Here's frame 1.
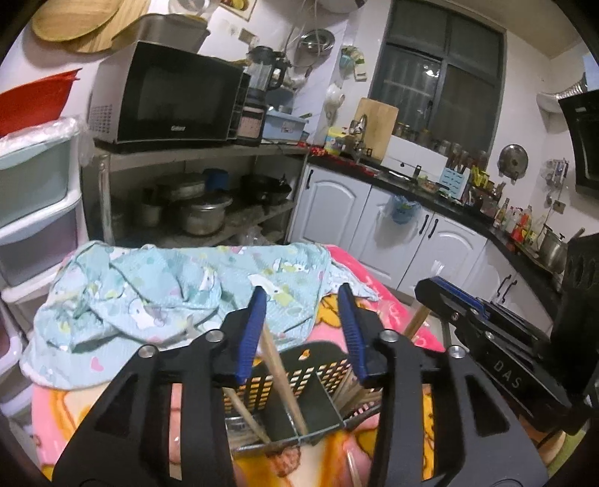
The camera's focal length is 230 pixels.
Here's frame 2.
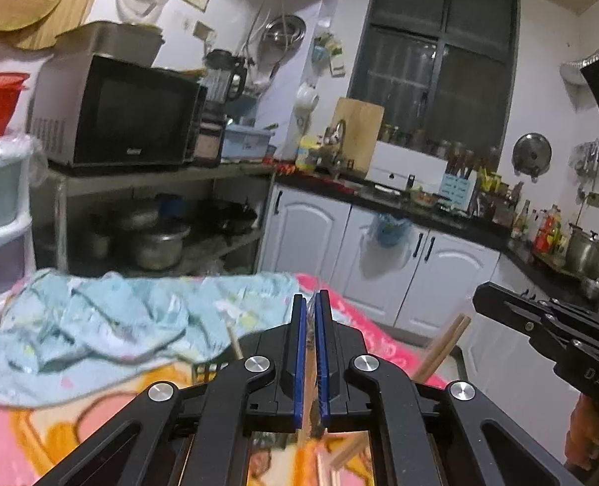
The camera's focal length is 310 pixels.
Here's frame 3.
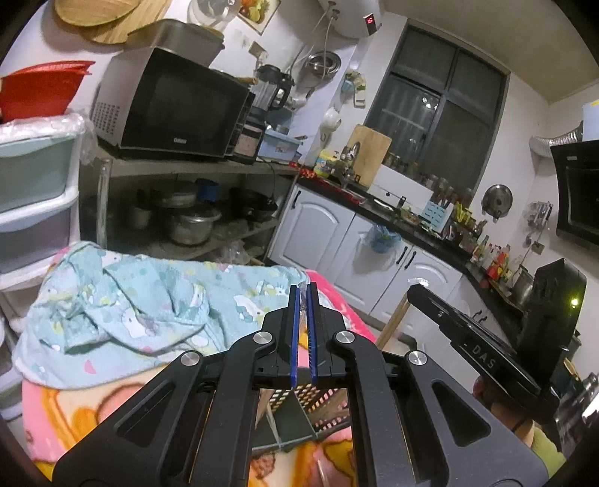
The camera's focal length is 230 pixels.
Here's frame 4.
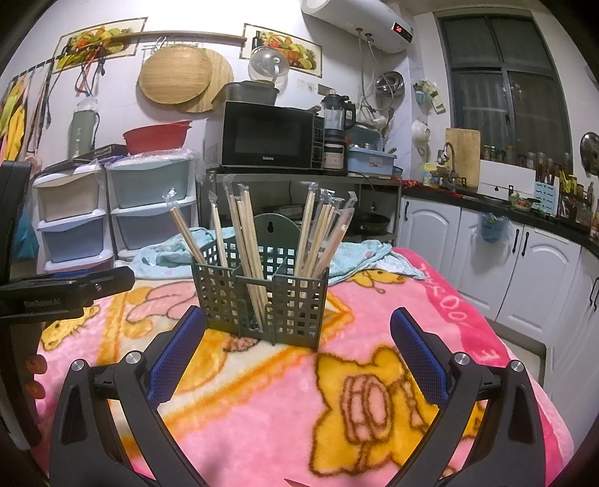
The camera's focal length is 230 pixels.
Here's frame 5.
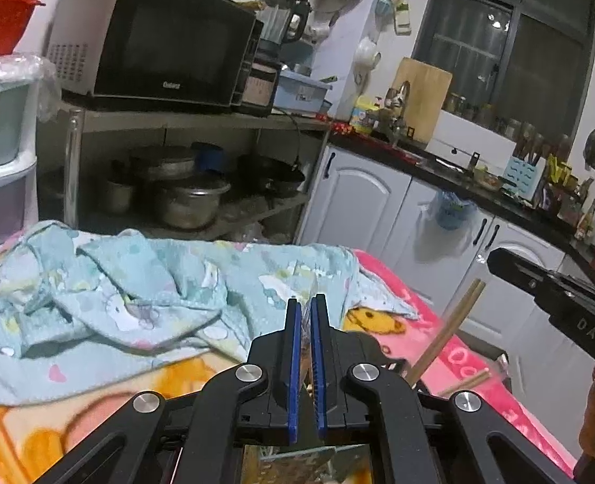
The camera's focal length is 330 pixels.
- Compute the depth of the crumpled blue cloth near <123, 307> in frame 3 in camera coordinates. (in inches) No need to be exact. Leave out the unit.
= 12
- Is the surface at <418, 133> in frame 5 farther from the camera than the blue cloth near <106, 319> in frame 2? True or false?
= True
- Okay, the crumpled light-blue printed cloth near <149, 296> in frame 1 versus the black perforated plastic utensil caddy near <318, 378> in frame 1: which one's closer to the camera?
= black perforated plastic utensil caddy
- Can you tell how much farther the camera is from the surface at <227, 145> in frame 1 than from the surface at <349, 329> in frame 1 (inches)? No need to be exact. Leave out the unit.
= 26
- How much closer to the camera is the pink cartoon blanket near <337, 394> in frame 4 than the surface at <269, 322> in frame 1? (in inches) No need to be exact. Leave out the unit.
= 6
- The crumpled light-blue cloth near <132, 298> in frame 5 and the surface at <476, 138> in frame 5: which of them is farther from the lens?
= surface at <476, 138> in frame 5
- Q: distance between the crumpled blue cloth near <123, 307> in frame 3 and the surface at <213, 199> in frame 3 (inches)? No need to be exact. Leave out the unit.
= 31
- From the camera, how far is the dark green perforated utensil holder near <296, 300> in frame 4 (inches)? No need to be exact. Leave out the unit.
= 10
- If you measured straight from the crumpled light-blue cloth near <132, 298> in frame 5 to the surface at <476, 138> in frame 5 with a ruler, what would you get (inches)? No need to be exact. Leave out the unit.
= 74
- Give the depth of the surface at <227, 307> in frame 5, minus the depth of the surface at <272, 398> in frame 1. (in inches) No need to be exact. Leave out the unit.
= 10
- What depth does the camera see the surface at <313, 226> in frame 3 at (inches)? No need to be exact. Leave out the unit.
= 58
